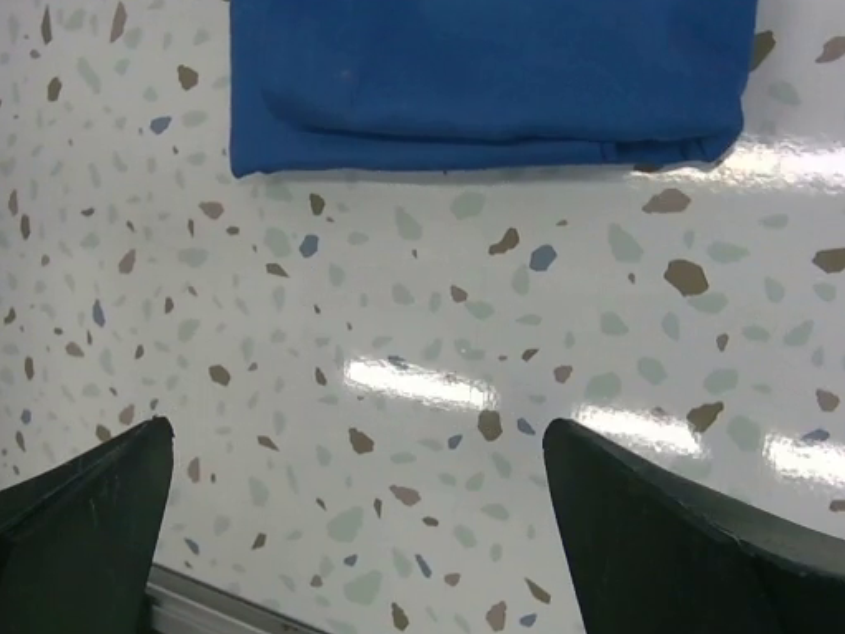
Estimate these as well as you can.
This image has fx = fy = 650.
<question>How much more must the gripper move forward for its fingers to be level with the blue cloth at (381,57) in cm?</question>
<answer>About 22.9 cm.</answer>
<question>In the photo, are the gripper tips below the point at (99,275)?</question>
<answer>Yes.</answer>
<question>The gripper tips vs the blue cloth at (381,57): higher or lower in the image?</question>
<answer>Lower.</answer>
